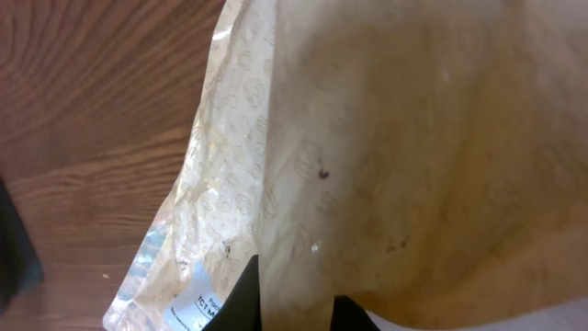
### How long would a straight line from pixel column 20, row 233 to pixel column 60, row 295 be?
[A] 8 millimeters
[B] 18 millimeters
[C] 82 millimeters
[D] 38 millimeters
[C]

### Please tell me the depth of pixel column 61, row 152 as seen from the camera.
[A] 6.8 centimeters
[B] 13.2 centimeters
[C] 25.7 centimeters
[C]

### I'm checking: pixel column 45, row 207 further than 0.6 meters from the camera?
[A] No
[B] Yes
[A]

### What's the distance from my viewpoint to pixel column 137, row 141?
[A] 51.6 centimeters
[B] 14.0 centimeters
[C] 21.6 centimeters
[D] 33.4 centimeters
[C]

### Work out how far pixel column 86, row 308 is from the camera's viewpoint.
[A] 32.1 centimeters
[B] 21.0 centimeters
[A]

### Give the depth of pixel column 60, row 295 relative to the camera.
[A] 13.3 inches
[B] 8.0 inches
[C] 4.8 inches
[A]

